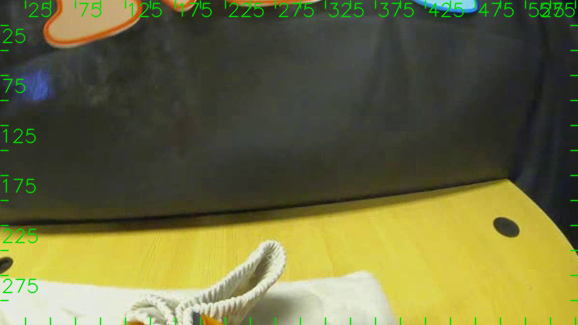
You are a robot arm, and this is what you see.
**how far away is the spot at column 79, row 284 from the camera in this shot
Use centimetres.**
approx. 32.0 cm

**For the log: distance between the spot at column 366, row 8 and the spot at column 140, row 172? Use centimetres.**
approx. 44.8 cm

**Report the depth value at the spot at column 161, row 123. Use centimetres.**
approx. 39.2 cm

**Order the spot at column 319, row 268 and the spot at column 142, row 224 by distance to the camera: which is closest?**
the spot at column 319, row 268

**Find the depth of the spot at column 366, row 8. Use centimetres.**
approx. 39.4 cm

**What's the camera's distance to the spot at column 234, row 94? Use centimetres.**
approx. 40.0 cm

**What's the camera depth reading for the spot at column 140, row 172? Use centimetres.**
approx. 41.9 cm

